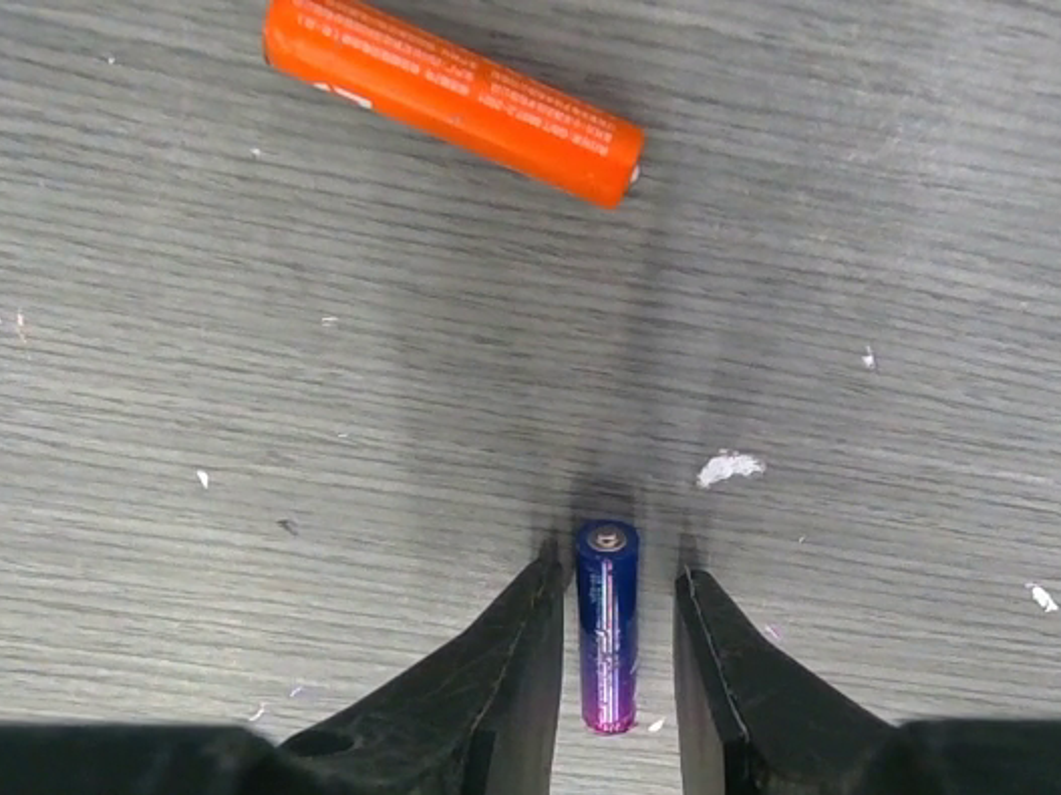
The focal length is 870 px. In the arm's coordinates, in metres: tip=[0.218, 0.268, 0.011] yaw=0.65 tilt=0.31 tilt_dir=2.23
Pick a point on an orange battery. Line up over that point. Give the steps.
Orange battery: at (341, 45)
Where the gripper would land: (615, 584)
Error right in the picture ≈ -0.029 m
Error up in the picture ≈ 0.085 m
Picture right, in the arm's axes = (cos(yaw), sin(yaw)) = (cos(0.65), sin(0.65)) = (0.796, 0.605)
Picture up, in the arm's axes = (-sin(yaw), cos(yaw)) = (-0.605, 0.796)
Move = error right × picture right + error up × picture up = -0.029 × (0.796, 0.605) + 0.085 × (-0.605, 0.796) = (-0.075, 0.050) m
New position = tip + move = (0.218, 0.268) + (-0.075, 0.050) = (0.143, 0.318) m
Length of the move = √((-0.075)² + 0.050²) = 0.090 m
Lined up before the move (within 0.02 m)? 0.090 ≥ 0.02, so no
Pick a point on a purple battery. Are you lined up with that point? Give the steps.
Purple battery: at (607, 542)
Where the gripper would land: (615, 584)
Error right in the picture ≈ -0.001 m
Error up in the picture ≈ 0.013 m
Picture right, in the arm's axes = (cos(yaw), sin(yaw)) = (cos(0.65), sin(0.65)) = (0.796, 0.605)
Picture up, in the arm's axes = (-sin(yaw), cos(yaw)) = (-0.605, 0.796)
Move = error right × picture right + error up × picture up = -0.001 × (0.796, 0.605) + 0.013 × (-0.605, 0.796) = (-0.009, 0.010) m
New position = tip + move = (0.218, 0.268) + (-0.009, 0.010) = (0.209, 0.278) m
Length of the move = √((-0.009)² + 0.010²) = 0.013 m
Lined up (within 0.02 m)? 0.013 < 0.02, so yes
